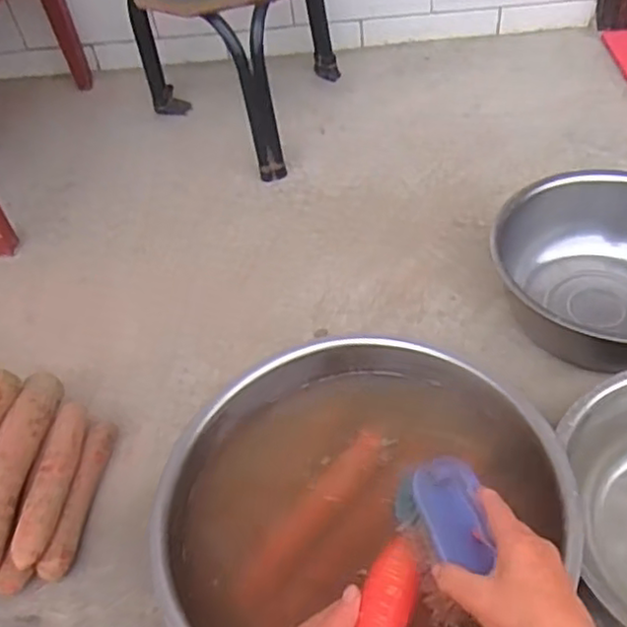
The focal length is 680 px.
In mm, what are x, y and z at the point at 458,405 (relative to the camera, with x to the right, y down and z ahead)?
(149, 94, 696)

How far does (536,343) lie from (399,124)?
0.534m

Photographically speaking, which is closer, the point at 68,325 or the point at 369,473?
the point at 369,473

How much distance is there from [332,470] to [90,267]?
565 millimetres

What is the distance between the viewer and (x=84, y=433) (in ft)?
2.609

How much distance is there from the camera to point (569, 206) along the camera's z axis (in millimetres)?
872

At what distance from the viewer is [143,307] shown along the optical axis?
3.187ft

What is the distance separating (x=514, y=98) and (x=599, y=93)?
0.149 m

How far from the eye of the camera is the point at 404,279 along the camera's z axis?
94.5 cm

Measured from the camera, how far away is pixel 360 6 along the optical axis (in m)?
1.341

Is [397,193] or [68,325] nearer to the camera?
[68,325]

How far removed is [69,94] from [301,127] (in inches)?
21.56

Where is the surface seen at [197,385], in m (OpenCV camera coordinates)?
(-0.147, 0.092, 0.878)

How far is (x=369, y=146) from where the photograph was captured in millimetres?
1173

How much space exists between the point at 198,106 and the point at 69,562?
899mm

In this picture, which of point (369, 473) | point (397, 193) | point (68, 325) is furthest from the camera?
point (397, 193)

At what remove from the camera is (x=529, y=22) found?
1.346 m

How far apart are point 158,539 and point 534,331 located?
1.666 ft

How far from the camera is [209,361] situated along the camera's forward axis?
89.7 centimetres

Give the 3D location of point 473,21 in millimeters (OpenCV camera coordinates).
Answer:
(323, -589, 1350)

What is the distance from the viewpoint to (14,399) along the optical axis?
793 millimetres

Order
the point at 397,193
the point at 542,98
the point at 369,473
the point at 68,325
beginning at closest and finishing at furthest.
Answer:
the point at 369,473
the point at 68,325
the point at 397,193
the point at 542,98

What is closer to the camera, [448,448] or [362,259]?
[448,448]
